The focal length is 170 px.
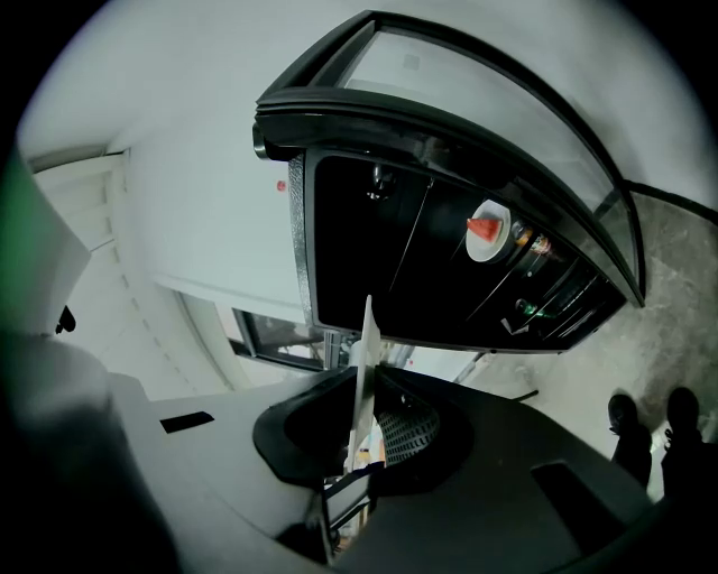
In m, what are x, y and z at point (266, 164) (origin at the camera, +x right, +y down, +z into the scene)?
(-0.363, -0.447, 0.484)

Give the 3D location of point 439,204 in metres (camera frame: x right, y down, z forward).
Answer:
(0.205, -0.233, 0.431)

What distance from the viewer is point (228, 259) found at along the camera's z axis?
27.04 inches

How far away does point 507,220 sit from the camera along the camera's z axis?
0.262 meters

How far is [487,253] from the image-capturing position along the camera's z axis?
0.320m

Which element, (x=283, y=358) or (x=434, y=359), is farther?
(x=283, y=358)

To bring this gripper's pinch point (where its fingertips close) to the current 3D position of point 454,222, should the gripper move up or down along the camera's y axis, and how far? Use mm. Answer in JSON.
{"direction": "up", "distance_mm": 246}

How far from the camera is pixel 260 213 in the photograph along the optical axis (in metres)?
0.582

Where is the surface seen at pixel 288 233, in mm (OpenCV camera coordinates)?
(-310, -213, 627)

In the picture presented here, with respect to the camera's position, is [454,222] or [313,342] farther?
[313,342]

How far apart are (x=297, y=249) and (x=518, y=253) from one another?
1.212 ft

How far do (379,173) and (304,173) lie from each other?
86 millimetres

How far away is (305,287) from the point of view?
0.930ft

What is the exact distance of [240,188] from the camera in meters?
0.527

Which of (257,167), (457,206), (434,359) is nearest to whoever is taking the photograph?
(457,206)

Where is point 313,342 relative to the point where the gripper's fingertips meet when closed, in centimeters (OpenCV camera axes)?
(-45.5, 43.2, 129.9)

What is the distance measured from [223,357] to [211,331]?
402 mm

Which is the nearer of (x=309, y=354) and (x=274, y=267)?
(x=274, y=267)

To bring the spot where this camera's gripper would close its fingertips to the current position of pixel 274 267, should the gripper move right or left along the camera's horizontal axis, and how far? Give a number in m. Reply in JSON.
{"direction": "left", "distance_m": 0.407}

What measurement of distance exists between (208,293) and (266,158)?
3.484 ft

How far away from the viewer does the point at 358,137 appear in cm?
10.8

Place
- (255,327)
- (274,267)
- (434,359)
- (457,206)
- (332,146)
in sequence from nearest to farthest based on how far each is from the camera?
(332,146) → (457,206) → (274,267) → (434,359) → (255,327)

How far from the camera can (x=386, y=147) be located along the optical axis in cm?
11.5

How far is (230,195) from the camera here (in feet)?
1.763

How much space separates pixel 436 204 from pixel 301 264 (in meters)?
0.403

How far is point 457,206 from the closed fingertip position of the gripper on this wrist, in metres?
0.504

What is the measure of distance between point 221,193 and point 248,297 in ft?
1.692
